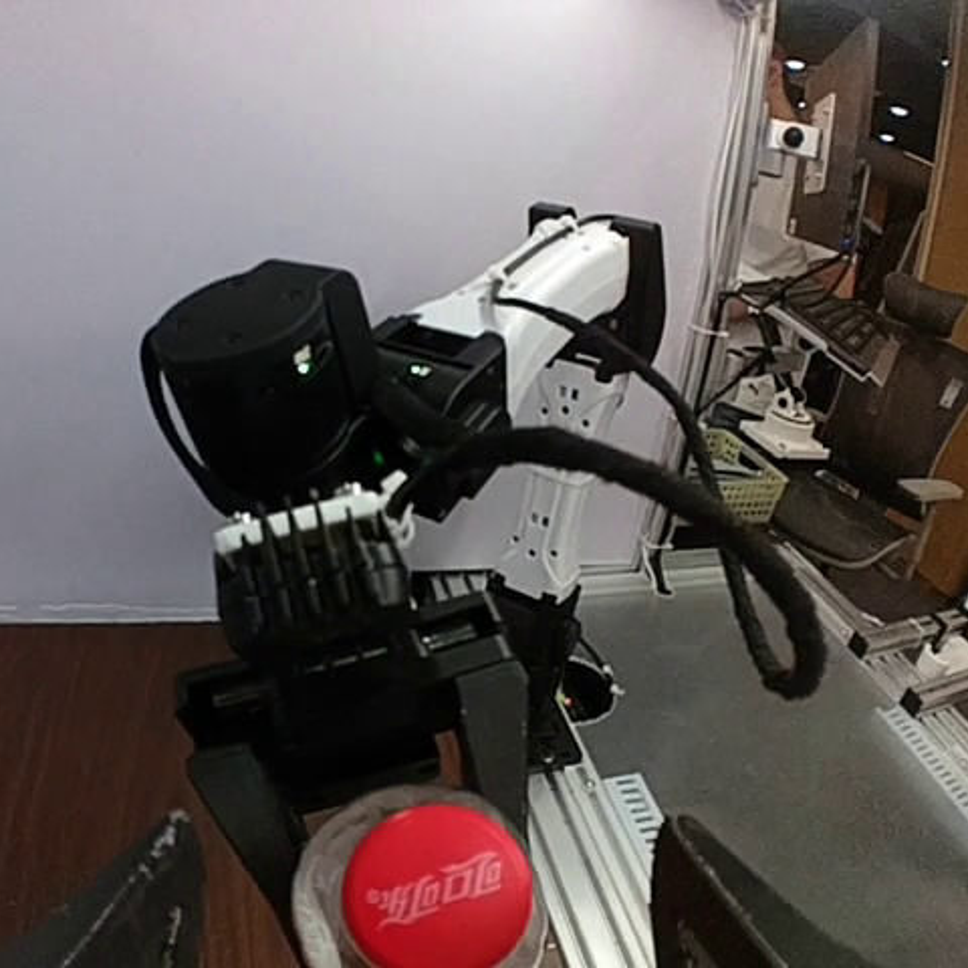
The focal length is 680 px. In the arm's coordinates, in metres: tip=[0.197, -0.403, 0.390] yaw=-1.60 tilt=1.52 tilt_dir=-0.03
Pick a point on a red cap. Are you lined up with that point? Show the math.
Red cap: pixel (436, 892)
Going straight down, the gripper lands at: (428, 857)
Gap right in the picture ≈ 0.001 m
Gap up in the picture ≈ -0.007 m
Picture right, in the arm's axes = (cos(yaw), sin(yaw)) = (cos(-1.60), sin(-1.60)) = (-0.029, -1.000)
Picture up, in the arm's axes = (-sin(yaw), cos(yaw)) = (1.000, -0.029)
Move = gap right * picture right + gap up * picture up = 0.001 * (-0.029, -1.000) + (-0.007) * (1.000, -0.029) = (-0.007, -0.001) m
Goal = tip + move = (0.197, -0.403) + (-0.007, -0.001) = (0.190, -0.404) m
Distance to move = sqrt((-0.007)^2 + (-0.001)^2) = 0.007 m
Lined up (within 0.02 m)? 0.007 < 0.02, so yes
